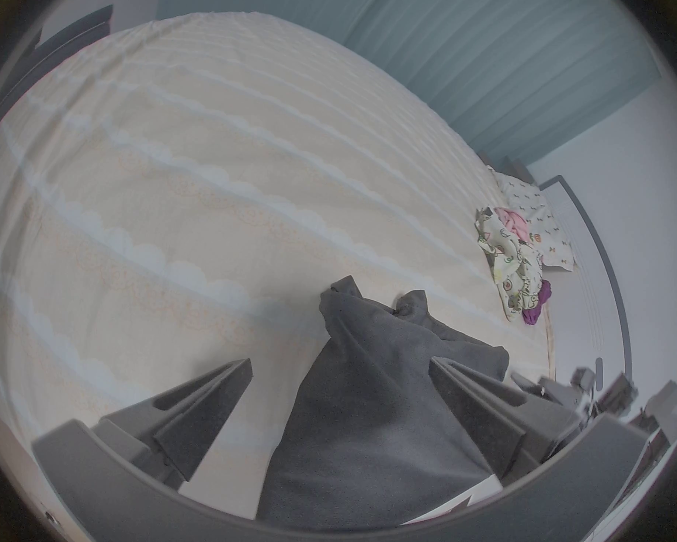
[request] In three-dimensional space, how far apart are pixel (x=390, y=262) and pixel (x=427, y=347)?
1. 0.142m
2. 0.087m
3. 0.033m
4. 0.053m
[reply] 2
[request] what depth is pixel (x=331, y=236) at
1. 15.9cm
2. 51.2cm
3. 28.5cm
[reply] 1
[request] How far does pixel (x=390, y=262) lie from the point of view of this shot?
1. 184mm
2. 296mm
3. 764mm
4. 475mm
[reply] 1
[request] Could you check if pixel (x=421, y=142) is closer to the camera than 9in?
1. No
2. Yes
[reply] 1
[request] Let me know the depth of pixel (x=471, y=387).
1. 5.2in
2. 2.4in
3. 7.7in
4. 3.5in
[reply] 2
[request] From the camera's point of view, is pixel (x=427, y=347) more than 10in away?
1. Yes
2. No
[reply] 2
